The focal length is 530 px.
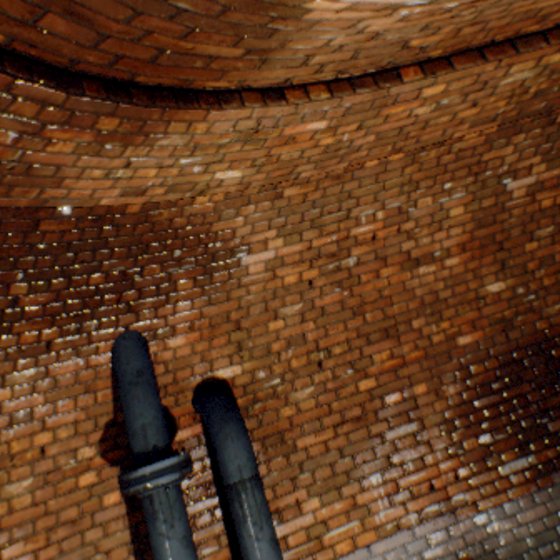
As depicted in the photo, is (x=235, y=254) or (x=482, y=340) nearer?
(x=235, y=254)

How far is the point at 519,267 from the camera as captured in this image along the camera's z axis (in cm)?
454

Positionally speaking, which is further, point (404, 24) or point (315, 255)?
point (315, 255)

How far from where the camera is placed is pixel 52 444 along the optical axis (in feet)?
12.1

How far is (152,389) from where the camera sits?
366 centimetres

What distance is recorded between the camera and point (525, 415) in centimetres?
469

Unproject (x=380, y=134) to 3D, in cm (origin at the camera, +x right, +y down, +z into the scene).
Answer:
(56, -82, 289)

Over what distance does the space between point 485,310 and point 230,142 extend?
3061mm

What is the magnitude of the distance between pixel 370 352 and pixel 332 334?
0.39 meters

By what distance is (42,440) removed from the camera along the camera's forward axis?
144 inches

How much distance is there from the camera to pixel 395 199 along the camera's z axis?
383 cm

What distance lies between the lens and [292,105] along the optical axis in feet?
7.63

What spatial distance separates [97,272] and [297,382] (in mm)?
1901

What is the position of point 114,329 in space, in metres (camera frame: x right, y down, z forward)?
(-1.11, 0.31, 3.64)

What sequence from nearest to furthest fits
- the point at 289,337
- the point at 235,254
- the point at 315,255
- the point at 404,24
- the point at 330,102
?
the point at 404,24 < the point at 330,102 < the point at 235,254 < the point at 315,255 < the point at 289,337

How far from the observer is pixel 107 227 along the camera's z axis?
120 inches

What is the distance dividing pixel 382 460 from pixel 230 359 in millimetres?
1551

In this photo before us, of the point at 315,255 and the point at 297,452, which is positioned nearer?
the point at 315,255

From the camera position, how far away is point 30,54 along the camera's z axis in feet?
5.67

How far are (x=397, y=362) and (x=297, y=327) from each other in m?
0.95

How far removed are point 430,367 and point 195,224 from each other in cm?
247

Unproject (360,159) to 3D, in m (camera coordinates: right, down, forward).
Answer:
(0.49, -0.74, 3.14)

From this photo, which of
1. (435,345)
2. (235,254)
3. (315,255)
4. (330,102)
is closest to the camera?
(330,102)
